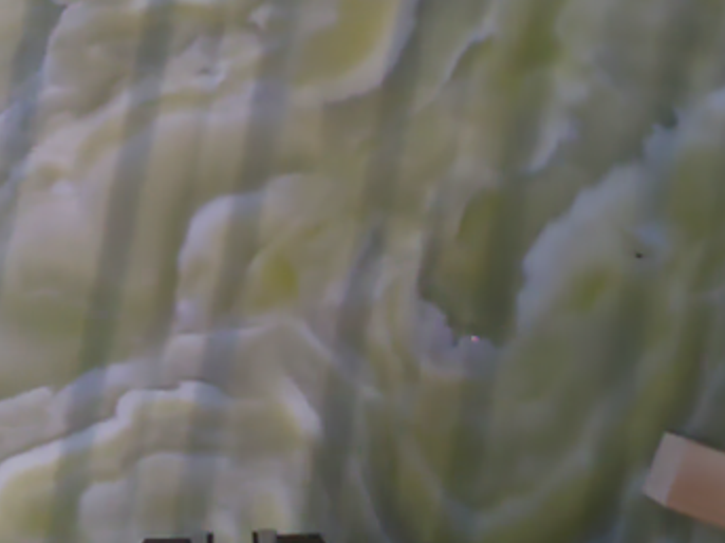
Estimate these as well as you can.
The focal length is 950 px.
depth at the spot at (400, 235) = 28.4 centimeters
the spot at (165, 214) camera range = 28.5 centimeters
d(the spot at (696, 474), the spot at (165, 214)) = 16.4 centimeters
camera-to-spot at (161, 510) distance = 27.8 centimeters
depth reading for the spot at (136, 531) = 27.7 centimeters
